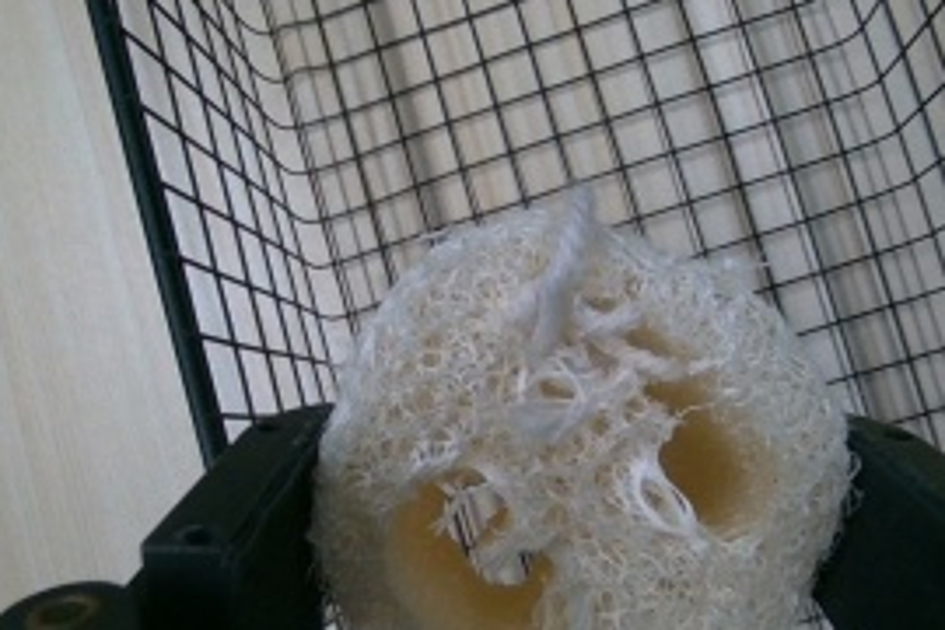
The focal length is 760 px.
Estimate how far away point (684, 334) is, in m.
0.067
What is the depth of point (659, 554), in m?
0.071
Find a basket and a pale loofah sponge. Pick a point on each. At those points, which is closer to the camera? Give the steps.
Basket: pixel (890, 134), depth: about 18.1 cm
Pale loofah sponge: pixel (582, 477), depth: about 7.0 cm
Comparison: 7.0 < 18.1
Answer: pale loofah sponge
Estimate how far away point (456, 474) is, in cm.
7.2
